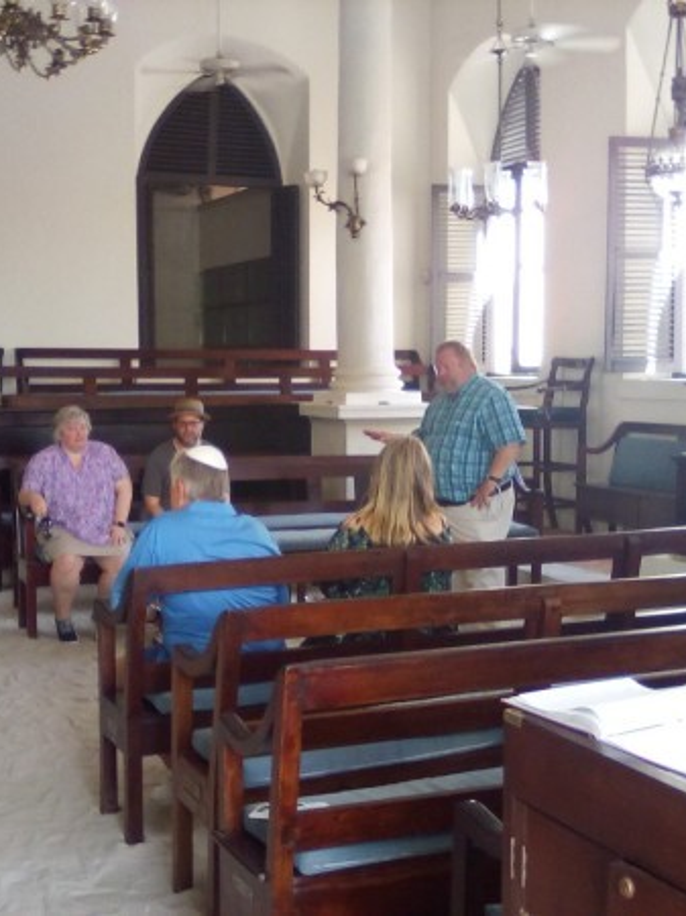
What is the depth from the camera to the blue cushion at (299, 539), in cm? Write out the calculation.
Edge pixels: (272, 534), (336, 531)
True size parallel to the image plane ≈ 30.8 cm
Apparent size = √((336 - 272)² + (534 - 531)²) = 64 px
Focal length ≈ 1320 px
Depth = focal length × true size / apparent size = 1320 × 30.8 / 64 = 635.2 cm
